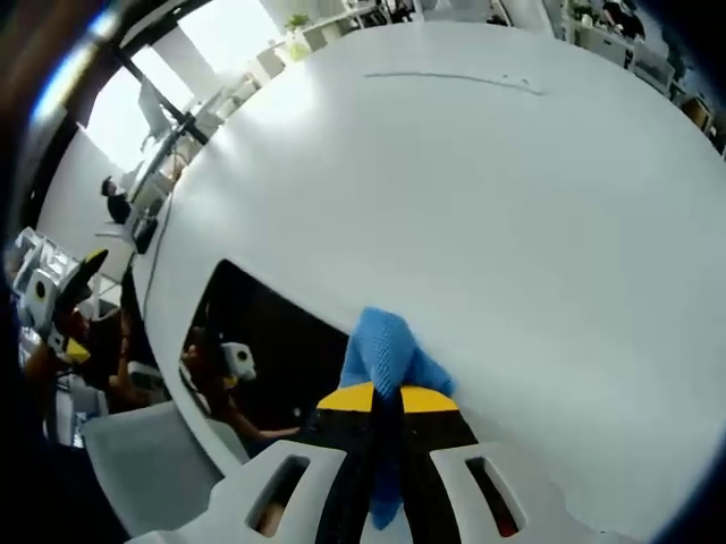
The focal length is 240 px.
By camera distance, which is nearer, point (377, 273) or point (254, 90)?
point (377, 273)

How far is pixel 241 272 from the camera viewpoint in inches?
8.22

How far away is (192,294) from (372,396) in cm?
27.2

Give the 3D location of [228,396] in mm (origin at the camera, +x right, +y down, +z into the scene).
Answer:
(-134, 107, 167)

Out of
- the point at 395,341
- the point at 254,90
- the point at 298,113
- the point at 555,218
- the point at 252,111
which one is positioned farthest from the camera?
the point at 254,90

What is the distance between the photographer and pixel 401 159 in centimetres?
20.3

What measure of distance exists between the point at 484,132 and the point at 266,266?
25.1 centimetres

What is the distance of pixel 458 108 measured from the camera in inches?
8.38

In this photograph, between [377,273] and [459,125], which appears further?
[459,125]

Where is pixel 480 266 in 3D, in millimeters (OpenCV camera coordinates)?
(69, -7, 149)

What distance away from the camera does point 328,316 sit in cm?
16.9

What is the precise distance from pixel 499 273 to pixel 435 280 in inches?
1.75

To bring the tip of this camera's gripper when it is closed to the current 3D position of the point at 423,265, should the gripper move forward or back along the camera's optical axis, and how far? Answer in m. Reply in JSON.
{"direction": "forward", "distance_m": 0.034}

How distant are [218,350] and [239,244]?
0.12 metres

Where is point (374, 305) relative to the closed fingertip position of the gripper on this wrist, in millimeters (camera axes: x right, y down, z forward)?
(-13, -37, 34)

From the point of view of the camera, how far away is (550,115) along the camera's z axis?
0.576ft

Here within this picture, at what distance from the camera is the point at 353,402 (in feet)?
0.29

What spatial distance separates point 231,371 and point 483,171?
280mm

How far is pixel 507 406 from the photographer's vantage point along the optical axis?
114 mm

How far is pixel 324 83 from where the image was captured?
34.7 cm

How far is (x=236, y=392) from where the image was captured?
0.544 ft

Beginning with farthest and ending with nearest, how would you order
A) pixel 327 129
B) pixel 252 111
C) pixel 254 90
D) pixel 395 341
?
pixel 254 90 → pixel 252 111 → pixel 327 129 → pixel 395 341

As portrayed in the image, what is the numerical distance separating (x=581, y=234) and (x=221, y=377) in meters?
0.33

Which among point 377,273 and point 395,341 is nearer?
point 395,341

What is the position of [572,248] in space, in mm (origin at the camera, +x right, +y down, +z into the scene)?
(142, -21, 131)

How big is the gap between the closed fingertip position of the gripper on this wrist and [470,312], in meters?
0.06

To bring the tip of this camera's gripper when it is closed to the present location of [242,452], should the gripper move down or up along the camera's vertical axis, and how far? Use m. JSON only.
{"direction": "down", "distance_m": 0.100}
